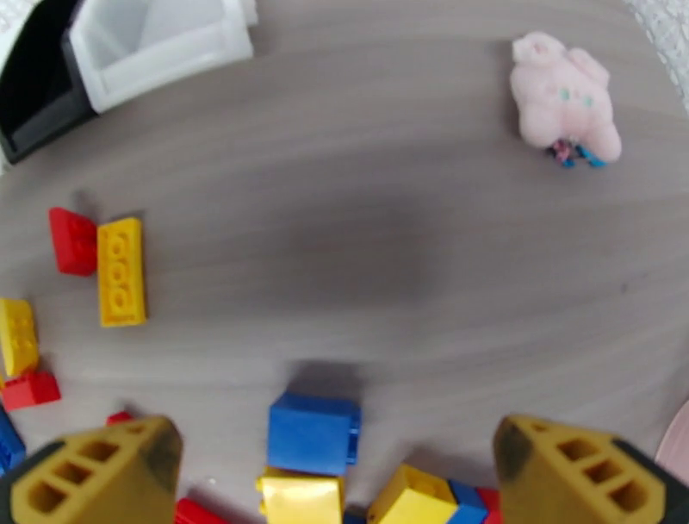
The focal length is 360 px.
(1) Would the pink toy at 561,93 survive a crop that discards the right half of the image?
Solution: no
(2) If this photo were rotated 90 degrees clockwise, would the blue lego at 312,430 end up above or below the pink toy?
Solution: above
